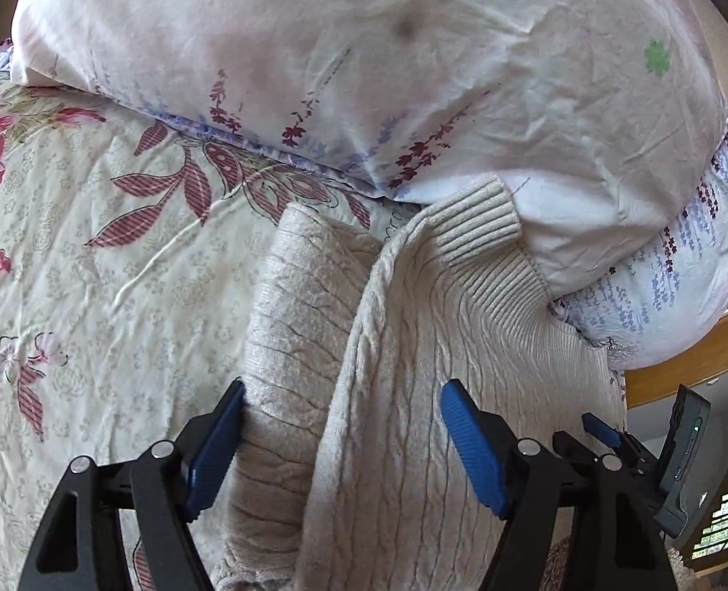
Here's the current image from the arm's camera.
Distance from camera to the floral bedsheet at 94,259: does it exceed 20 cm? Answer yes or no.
no

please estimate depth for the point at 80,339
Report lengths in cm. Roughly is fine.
8 cm

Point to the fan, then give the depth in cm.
fan not found

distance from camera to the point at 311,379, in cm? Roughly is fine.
11 cm

